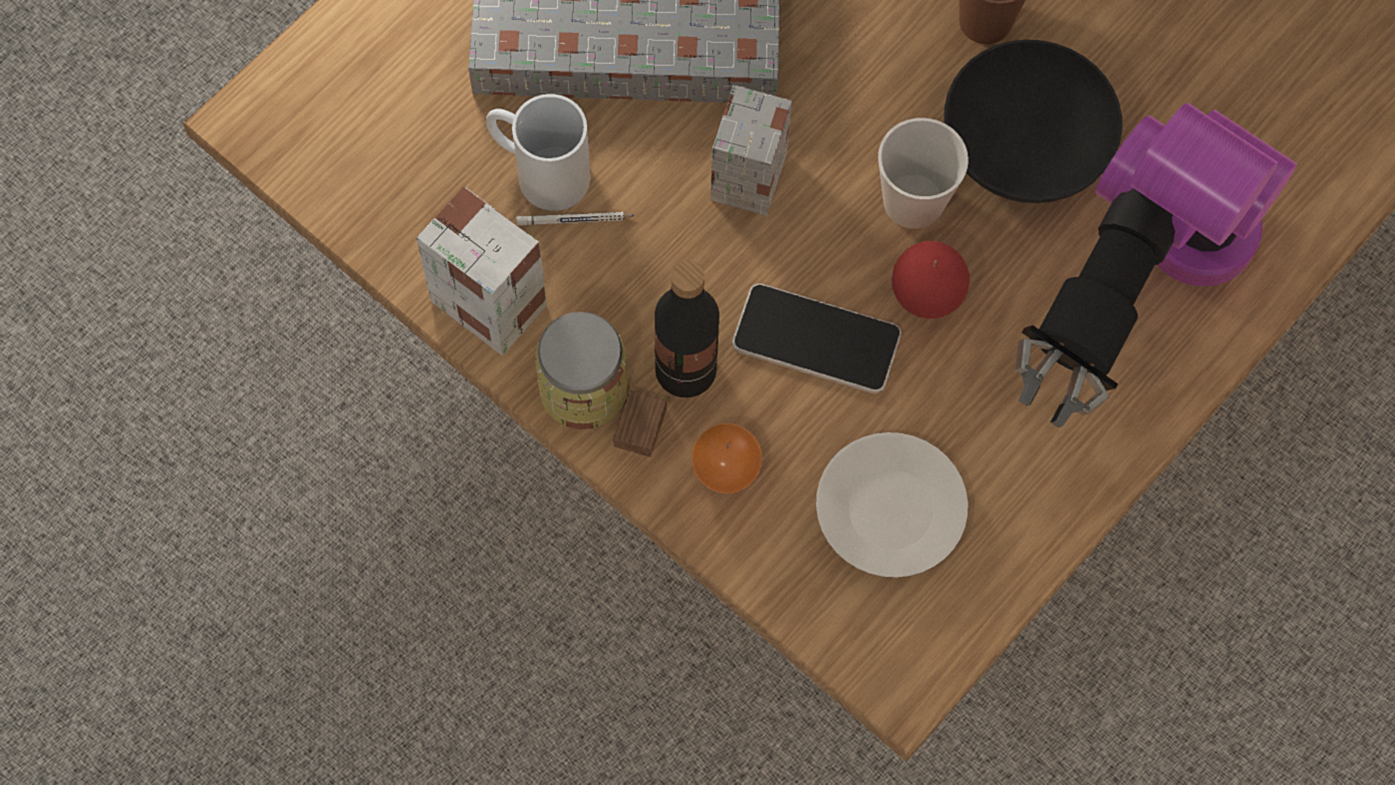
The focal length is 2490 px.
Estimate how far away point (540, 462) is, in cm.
305.0
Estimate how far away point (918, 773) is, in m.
2.921
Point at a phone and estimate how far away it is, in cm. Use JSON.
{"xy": [817, 338], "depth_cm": 242.9}
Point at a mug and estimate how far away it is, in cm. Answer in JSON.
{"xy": [547, 138], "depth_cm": 248.4}
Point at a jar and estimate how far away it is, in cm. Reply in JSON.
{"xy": [582, 371], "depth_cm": 231.0}
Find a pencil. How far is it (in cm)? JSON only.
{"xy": [572, 218], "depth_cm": 247.0}
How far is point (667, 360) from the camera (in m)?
2.337
